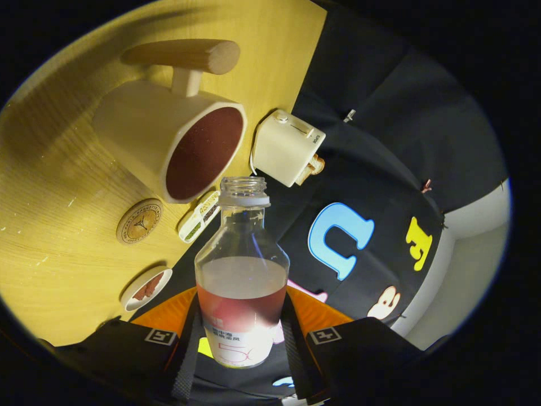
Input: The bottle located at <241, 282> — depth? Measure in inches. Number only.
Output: 3.5
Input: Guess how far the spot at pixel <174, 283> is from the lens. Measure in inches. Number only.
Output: 21.7
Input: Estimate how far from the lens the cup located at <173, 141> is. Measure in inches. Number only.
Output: 2.7
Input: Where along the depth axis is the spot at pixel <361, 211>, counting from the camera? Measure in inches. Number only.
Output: 31.6
